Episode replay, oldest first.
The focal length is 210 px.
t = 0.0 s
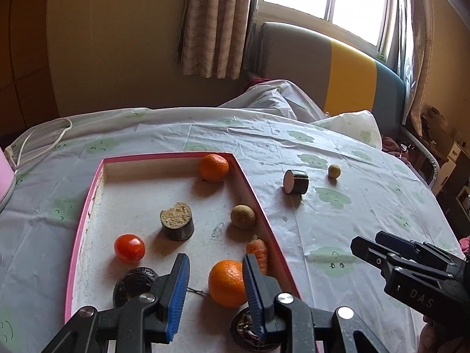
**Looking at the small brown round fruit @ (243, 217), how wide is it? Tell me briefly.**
roughly 1.1 inches

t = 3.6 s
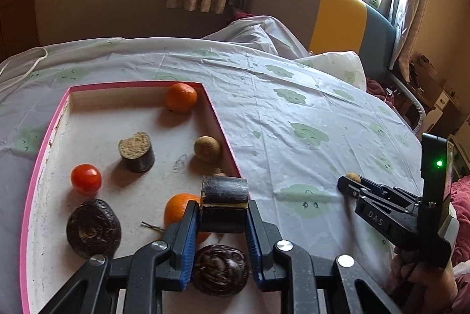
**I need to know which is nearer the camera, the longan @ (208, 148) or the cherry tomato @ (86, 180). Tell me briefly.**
The cherry tomato, it seems.

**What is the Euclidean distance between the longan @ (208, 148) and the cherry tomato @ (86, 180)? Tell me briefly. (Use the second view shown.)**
I get 4.7 inches.

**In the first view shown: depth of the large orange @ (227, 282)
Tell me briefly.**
5.8 inches, roughly.

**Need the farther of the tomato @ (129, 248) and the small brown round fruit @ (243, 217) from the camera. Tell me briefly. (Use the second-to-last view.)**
The small brown round fruit, I'd say.

